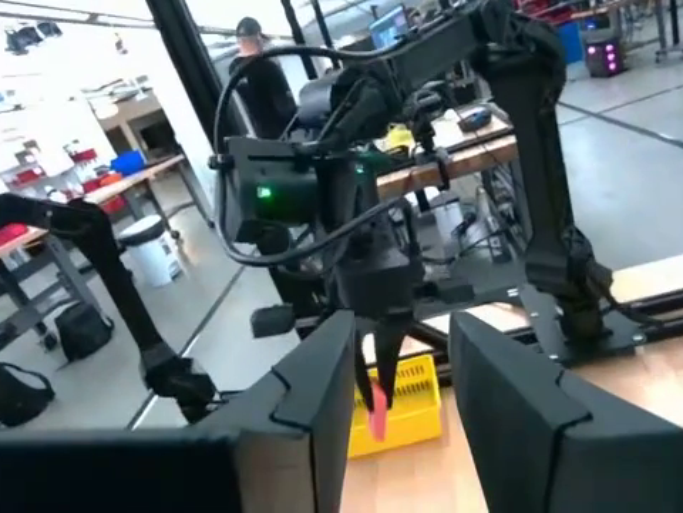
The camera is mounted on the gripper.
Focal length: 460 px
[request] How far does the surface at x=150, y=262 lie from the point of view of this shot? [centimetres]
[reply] 435.8 centimetres
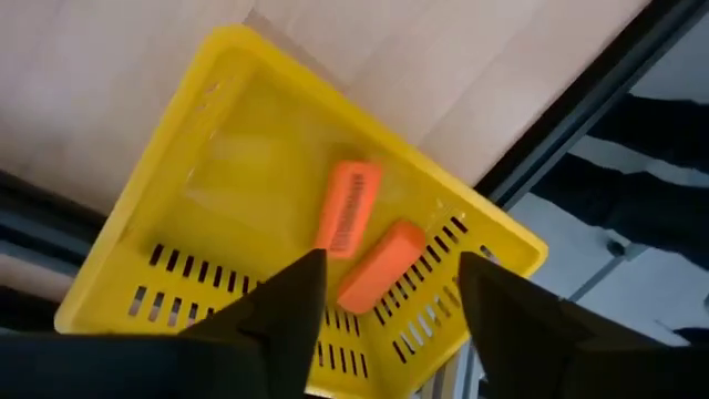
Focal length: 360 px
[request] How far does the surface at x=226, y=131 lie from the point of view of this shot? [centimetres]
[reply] 15.3 centimetres
